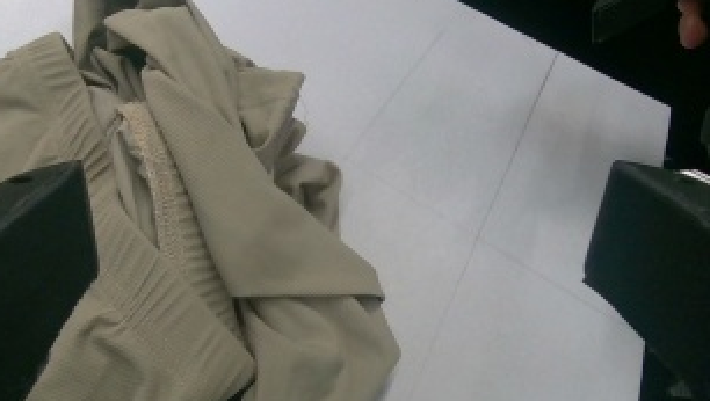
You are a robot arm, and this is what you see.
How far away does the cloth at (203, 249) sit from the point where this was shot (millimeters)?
about 184 mm
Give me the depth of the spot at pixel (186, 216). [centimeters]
about 18 cm
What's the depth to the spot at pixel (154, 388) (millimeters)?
about 155 mm
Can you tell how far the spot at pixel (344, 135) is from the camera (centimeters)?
about 32 cm
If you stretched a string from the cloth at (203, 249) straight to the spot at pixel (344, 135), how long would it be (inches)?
about 6 in
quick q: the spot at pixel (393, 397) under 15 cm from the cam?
no
